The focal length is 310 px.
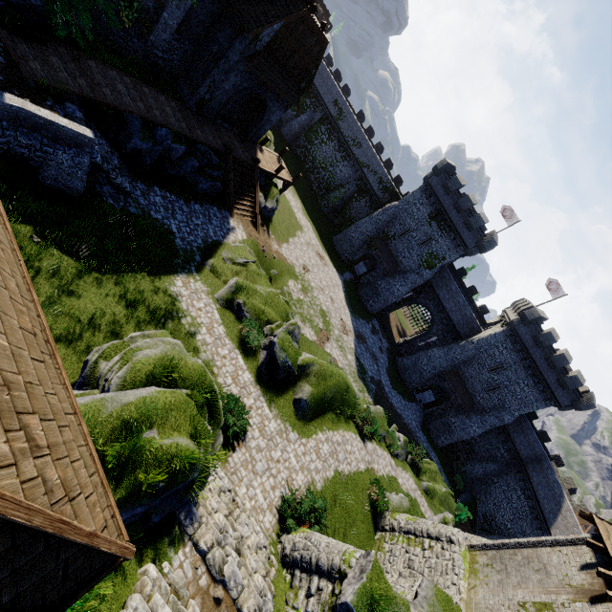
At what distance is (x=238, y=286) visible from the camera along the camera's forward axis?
1777 centimetres

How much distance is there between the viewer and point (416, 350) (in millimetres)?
43938

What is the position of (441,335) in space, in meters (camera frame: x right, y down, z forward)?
(18.60, 4.01, 42.06)

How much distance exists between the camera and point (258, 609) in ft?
29.9

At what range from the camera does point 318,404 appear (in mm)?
17938

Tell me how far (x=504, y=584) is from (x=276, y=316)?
16.8 m

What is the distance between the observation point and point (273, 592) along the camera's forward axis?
33.8ft

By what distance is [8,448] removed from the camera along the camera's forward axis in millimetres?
1907

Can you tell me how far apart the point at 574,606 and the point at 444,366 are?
94.8 feet

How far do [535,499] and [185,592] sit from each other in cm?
4089

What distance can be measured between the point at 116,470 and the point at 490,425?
4180 centimetres

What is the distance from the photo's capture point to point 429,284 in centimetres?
4166

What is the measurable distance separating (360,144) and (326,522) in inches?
1763

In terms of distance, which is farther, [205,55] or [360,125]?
[360,125]

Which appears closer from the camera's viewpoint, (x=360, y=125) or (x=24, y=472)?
(x=24, y=472)

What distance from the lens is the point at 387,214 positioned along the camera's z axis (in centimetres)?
3988

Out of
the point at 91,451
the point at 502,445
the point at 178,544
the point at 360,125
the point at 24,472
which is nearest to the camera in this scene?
the point at 24,472

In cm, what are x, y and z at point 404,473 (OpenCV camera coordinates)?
(808, 1370, 2498)

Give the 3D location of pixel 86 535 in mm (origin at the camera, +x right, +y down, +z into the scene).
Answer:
(-1710, 1792, 2385)

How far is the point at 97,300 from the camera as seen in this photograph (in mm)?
12148

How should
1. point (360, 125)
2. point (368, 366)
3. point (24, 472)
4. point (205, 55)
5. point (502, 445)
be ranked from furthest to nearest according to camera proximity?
point (360, 125)
point (502, 445)
point (368, 366)
point (205, 55)
point (24, 472)

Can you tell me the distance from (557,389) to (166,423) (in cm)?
4061

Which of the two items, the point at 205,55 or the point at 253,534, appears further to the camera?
the point at 205,55
